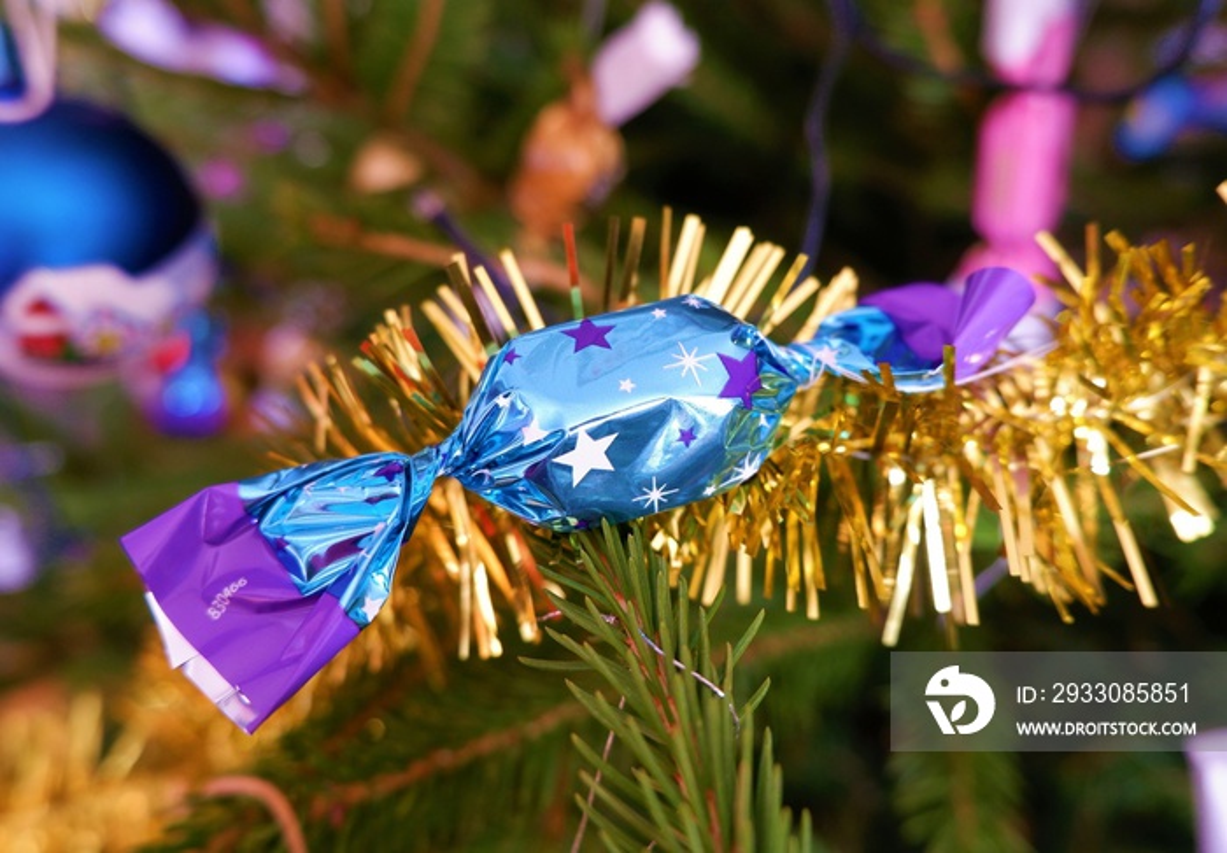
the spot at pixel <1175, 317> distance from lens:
0.123 m
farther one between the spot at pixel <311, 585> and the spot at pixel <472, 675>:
the spot at pixel <472, 675>
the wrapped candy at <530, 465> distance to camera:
0.118 m
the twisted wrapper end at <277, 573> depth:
0.121 m
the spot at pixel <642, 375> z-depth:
0.119 m
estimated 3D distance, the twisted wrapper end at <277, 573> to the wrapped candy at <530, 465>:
0.028 m
